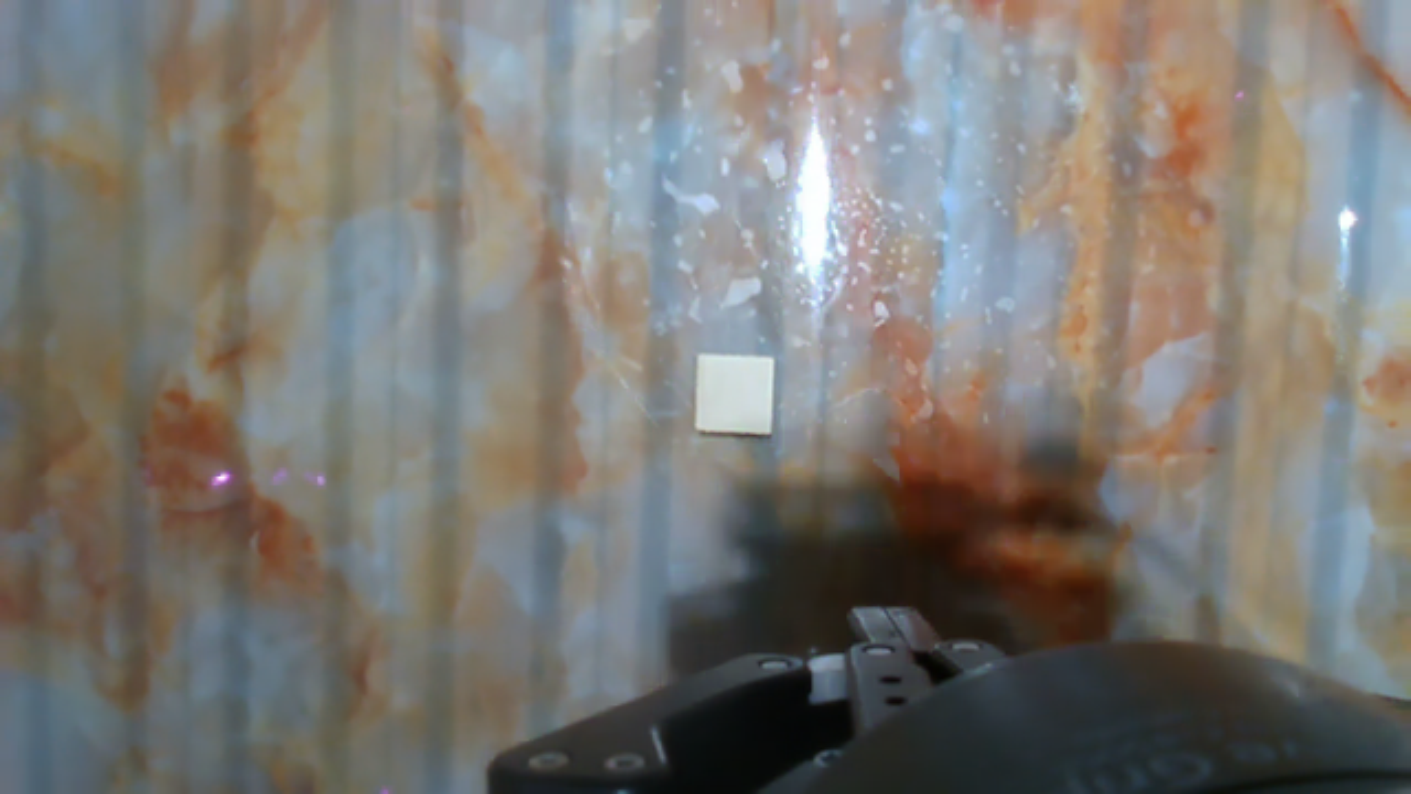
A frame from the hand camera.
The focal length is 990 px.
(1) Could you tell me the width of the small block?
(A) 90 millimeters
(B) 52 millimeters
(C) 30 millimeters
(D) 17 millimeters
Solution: (C)
